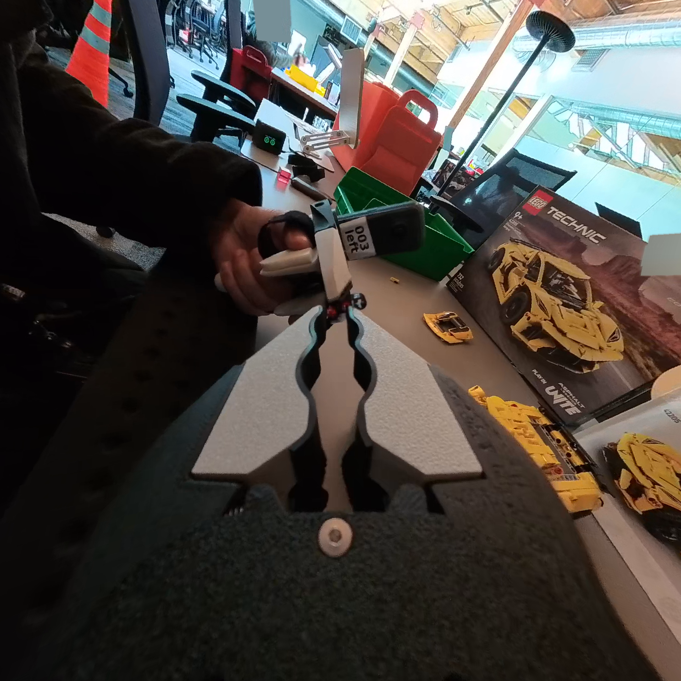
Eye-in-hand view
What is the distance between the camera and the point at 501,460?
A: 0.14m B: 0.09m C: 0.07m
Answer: C: 0.07m
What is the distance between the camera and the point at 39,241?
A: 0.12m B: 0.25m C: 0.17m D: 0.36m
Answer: B: 0.25m
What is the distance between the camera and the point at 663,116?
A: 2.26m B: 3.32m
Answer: B: 3.32m
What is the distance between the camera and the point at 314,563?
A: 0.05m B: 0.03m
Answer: A: 0.05m
